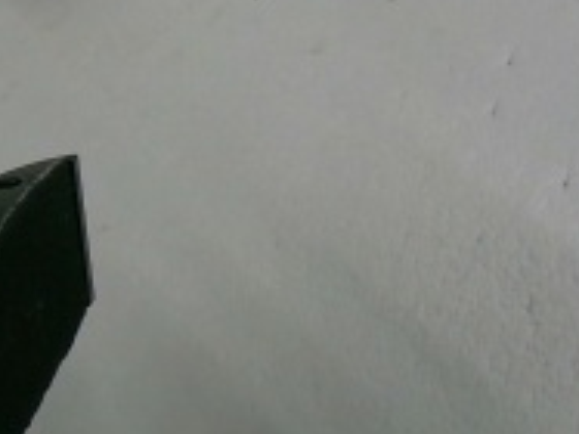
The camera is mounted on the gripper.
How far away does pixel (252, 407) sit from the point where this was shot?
146 millimeters.
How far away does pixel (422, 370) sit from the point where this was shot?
147 millimeters.
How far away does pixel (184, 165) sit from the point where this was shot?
179 millimeters.
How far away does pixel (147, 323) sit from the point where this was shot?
157 millimeters.
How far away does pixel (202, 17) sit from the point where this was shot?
208 millimeters.
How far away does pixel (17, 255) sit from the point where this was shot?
82 millimeters.
